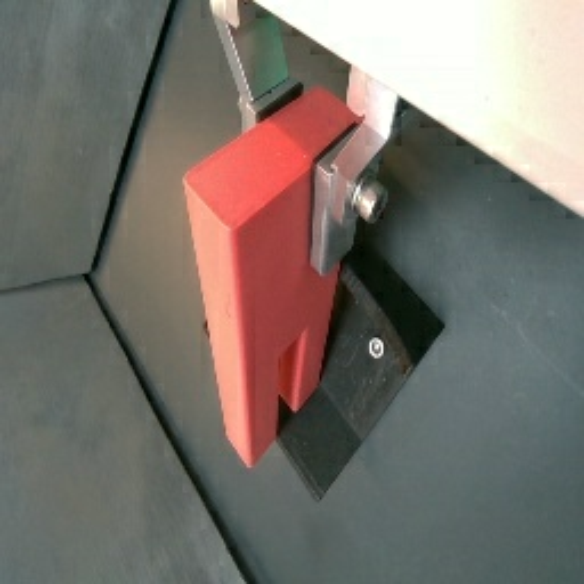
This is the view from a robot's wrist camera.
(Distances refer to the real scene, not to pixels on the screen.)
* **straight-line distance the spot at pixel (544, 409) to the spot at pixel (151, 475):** 30.4 cm
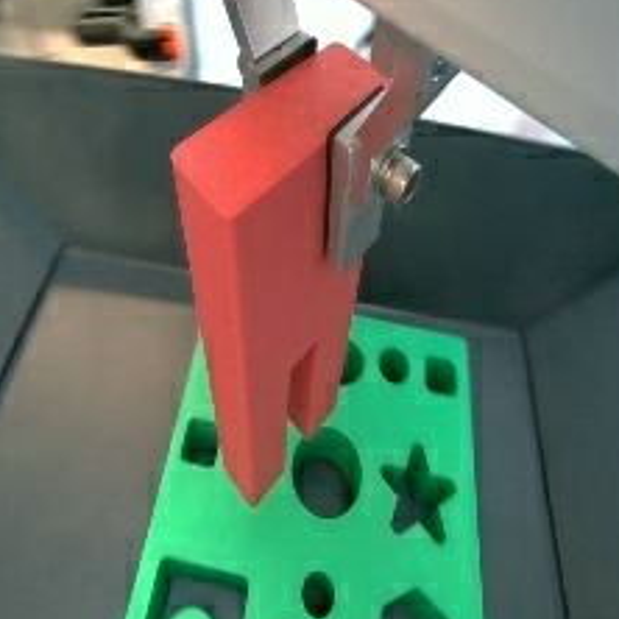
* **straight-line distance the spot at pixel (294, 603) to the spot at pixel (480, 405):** 22.9 cm
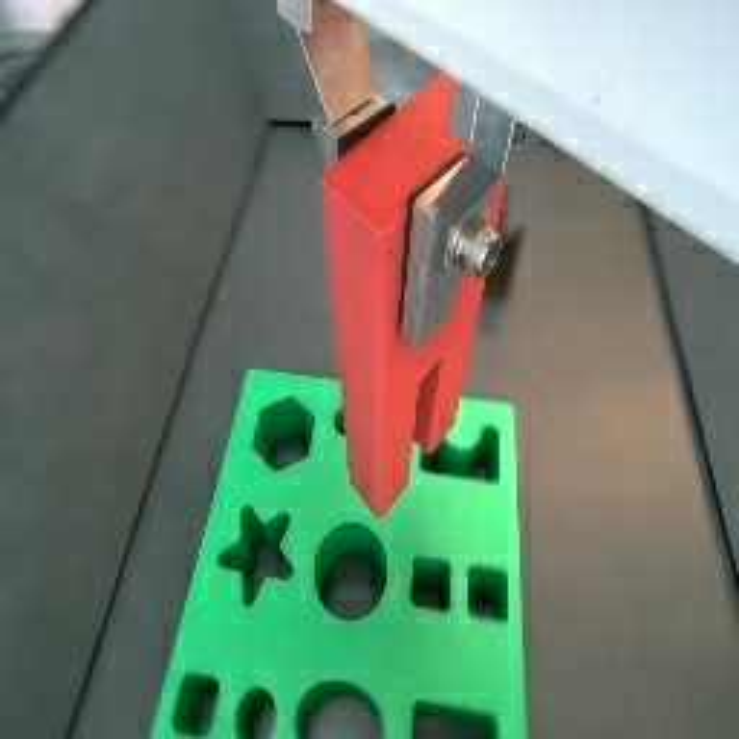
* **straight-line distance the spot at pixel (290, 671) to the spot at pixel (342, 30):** 28.1 cm
